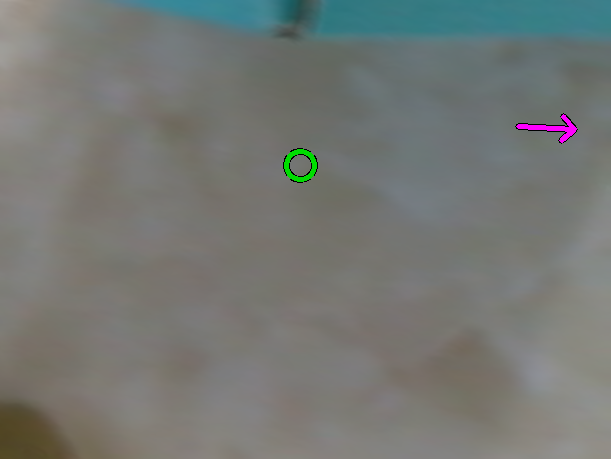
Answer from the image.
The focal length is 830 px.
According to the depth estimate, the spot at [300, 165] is 26.9 centimeters from the camera.
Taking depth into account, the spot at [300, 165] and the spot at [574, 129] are 9.1 centimeters apart.
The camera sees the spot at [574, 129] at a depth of 21.3 centimeters.
